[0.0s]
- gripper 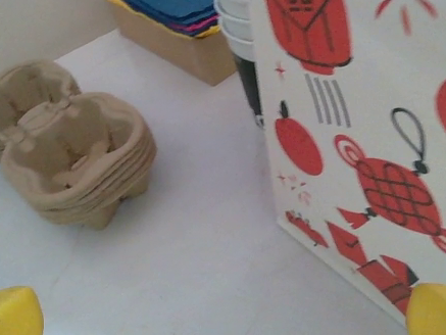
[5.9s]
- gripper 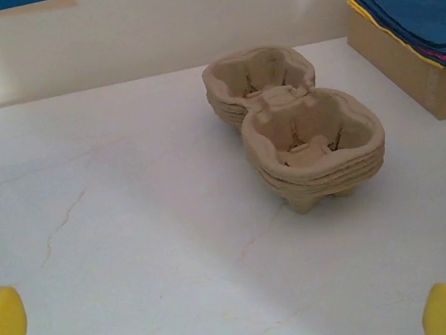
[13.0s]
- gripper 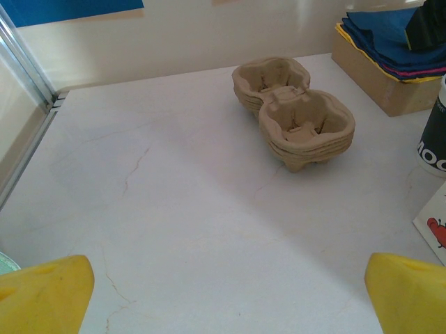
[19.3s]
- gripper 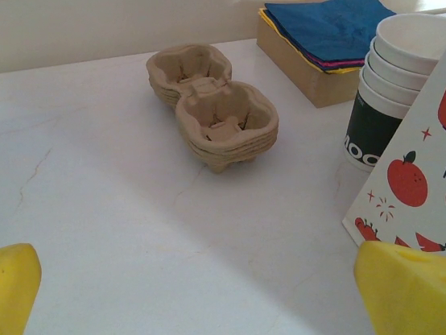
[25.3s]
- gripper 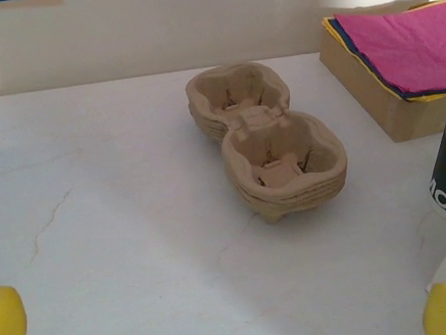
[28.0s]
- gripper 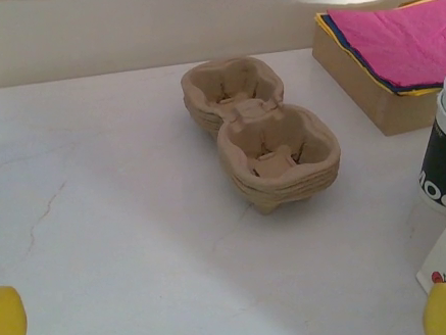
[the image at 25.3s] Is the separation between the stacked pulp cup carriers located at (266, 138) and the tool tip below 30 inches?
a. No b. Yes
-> b.
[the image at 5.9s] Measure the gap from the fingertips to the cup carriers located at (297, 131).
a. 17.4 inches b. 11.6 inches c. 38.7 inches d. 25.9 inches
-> b.
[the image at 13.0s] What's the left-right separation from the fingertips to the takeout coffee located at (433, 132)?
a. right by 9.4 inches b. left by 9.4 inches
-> a.
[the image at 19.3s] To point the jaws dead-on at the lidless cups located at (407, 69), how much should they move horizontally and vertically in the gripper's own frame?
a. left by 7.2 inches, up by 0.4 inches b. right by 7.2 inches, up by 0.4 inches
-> b.
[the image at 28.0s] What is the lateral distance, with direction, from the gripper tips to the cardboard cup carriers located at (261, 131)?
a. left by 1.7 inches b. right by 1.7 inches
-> b.
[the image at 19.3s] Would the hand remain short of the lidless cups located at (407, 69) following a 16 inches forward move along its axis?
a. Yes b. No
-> b.
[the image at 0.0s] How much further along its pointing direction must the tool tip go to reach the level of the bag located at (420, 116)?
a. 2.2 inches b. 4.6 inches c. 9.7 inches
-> a.
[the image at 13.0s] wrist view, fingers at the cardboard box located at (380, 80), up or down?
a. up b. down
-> a.
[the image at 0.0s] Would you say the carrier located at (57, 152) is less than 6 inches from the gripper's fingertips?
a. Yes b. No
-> b.
